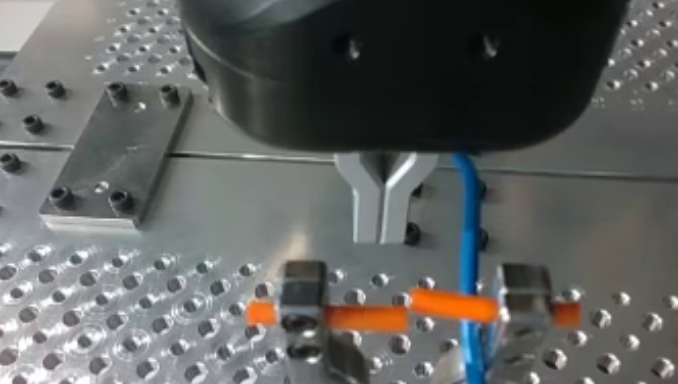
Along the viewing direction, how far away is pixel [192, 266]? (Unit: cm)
28 cm
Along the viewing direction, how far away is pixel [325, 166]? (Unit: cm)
32 cm
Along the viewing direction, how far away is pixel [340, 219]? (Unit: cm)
30 cm
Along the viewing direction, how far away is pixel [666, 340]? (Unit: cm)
25 cm
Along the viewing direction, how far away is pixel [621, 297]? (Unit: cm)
26 cm
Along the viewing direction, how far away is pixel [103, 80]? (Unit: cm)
37 cm
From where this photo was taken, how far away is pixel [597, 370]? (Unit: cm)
24 cm
